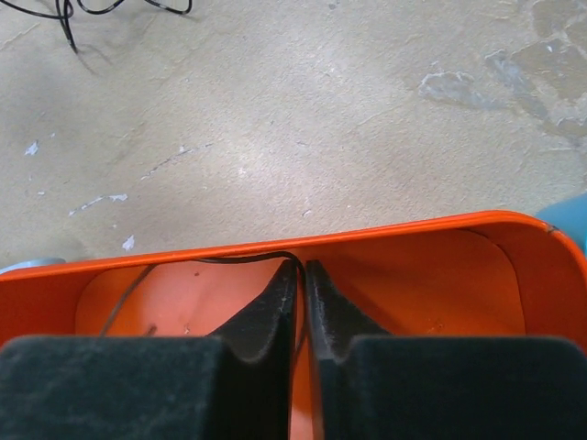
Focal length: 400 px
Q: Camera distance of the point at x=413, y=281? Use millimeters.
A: 150 mm
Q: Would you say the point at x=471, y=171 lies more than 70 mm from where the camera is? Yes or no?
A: yes
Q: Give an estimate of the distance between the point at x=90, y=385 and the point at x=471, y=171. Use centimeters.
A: 15.2 cm
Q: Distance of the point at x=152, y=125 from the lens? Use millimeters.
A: 184 mm
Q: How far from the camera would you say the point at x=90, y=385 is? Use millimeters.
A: 32 mm
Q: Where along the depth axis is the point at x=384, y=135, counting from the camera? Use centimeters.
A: 16.2 cm
